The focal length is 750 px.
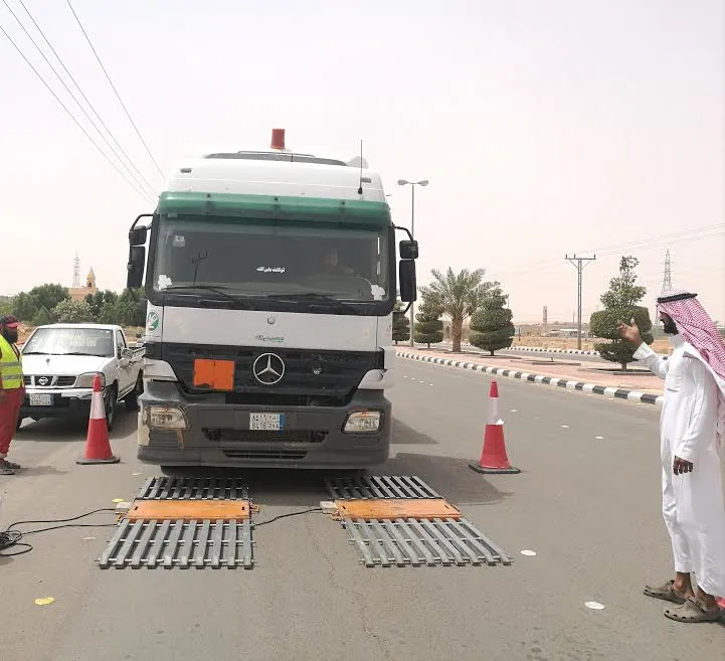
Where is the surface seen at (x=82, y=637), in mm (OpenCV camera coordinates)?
(-1329, 1459, 3559)

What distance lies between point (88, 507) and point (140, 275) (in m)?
2.07

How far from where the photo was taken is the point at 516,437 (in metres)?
10.9

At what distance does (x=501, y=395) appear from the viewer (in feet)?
57.2

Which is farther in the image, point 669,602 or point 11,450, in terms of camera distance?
point 11,450

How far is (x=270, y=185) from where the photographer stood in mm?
6848

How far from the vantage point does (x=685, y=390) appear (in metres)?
3.97

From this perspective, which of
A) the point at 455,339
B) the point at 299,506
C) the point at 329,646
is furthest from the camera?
the point at 455,339

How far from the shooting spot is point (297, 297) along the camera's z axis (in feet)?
21.5

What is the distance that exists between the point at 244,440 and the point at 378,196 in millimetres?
2543

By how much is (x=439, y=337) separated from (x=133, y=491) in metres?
47.3

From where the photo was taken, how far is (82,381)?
10.2 meters

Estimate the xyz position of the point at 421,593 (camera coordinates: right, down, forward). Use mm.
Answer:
(338, 1493, 4258)

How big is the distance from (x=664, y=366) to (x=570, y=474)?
3946 millimetres

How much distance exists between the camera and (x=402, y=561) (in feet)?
15.6

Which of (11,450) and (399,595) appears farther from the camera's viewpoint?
(11,450)

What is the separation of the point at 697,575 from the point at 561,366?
26.1 meters

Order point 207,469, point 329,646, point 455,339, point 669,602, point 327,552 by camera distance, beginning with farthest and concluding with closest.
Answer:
point 455,339
point 207,469
point 327,552
point 669,602
point 329,646

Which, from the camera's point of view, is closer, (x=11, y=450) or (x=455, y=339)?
(x=11, y=450)

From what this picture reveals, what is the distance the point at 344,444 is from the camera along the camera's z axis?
6594 mm

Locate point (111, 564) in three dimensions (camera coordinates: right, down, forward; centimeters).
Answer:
(-155, 144, 461)

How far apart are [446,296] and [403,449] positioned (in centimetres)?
3431

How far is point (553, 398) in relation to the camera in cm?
1705
